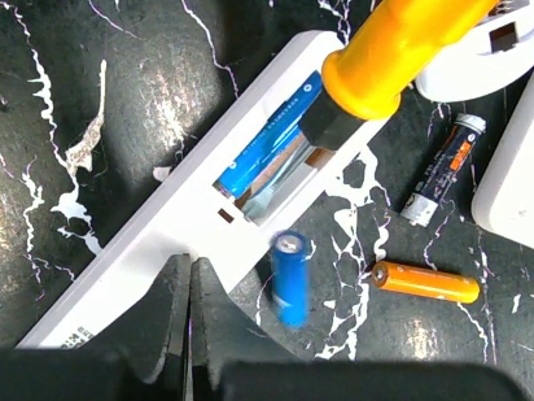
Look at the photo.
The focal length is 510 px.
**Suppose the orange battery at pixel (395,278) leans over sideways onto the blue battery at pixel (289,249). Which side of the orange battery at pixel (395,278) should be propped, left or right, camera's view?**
left

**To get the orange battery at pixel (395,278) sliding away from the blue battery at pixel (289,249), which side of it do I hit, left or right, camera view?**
left

